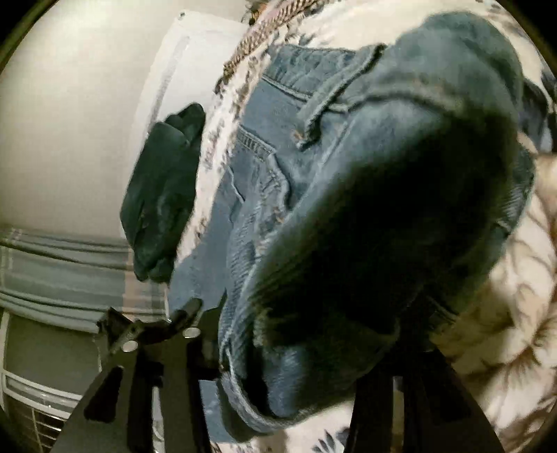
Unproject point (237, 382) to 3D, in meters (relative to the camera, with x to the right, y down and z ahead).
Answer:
(-0.014, 0.049, 0.058)

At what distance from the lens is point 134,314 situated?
1.03 meters

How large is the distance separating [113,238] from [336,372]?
6.155ft

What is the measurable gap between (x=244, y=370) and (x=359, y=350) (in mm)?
38

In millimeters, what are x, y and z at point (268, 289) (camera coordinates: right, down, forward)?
(-3, 15, 58)

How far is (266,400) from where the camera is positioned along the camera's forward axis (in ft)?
0.20

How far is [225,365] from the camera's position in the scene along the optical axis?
0.06 metres

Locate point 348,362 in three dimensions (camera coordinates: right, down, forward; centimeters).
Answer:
(2.3, 4.1, 5.8)

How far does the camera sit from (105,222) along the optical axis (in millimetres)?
1299

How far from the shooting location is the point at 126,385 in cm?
4.3

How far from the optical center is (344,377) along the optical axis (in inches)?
2.31

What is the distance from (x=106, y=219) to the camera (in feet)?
4.22

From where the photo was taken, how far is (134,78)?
788 mm

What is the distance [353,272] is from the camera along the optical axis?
6.0 cm
